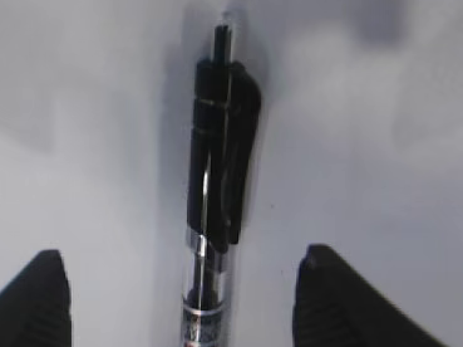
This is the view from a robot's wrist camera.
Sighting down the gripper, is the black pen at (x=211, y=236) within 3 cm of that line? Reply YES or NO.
YES
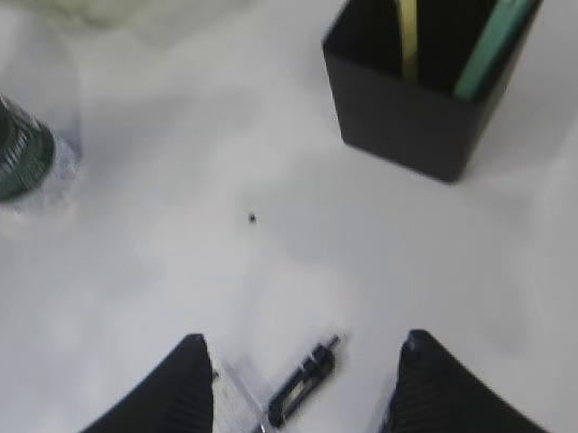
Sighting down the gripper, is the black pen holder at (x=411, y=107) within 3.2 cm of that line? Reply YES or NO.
NO
